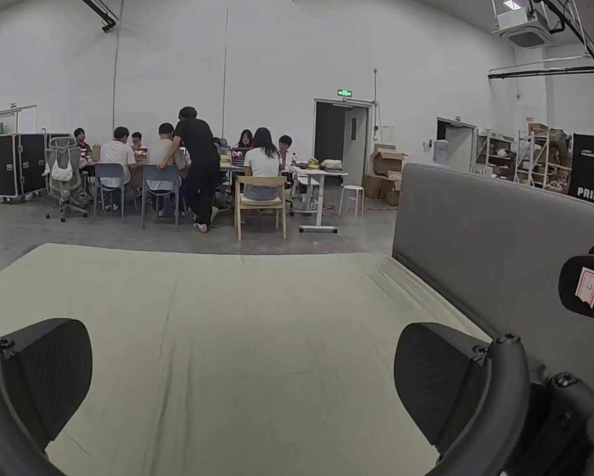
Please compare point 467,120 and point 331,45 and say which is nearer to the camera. point 331,45
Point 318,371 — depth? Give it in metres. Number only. 0.69
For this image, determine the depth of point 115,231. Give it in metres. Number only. 2.68
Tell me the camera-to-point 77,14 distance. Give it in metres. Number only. 3.31
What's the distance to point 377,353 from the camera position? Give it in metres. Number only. 0.77
